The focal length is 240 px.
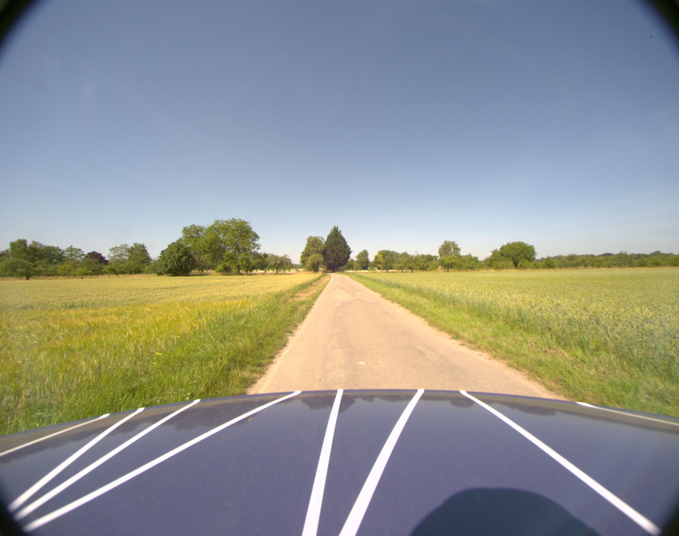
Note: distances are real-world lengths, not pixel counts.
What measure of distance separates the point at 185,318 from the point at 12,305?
13.8 meters

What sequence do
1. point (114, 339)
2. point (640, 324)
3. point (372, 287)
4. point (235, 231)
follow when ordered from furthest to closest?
point (235, 231)
point (372, 287)
point (114, 339)
point (640, 324)

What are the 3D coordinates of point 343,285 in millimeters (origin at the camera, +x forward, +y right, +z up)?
(24369, 243, -1530)

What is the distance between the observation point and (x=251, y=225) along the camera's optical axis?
6352 centimetres

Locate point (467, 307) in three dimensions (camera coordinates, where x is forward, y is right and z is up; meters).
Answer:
(8.24, 4.36, -1.29)

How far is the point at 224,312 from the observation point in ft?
24.4

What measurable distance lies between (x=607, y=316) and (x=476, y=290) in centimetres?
552

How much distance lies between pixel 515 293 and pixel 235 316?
10921mm

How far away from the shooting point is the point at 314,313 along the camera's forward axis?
9093 millimetres

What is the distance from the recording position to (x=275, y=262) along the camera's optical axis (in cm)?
5902

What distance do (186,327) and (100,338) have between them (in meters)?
2.04

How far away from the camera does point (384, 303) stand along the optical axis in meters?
11.5

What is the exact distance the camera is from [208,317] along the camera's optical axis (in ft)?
20.4

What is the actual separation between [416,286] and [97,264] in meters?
80.1

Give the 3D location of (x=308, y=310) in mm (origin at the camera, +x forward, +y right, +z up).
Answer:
(9557, -1274, -1584)

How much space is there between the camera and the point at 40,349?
17.9ft

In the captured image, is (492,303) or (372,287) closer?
(492,303)

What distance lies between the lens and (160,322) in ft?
22.6

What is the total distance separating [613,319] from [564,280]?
21168mm

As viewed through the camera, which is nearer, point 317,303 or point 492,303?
point 492,303

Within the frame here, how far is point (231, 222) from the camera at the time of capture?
193 feet

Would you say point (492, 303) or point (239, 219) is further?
point (239, 219)

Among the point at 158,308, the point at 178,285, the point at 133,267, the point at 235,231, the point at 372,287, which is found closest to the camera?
the point at 158,308
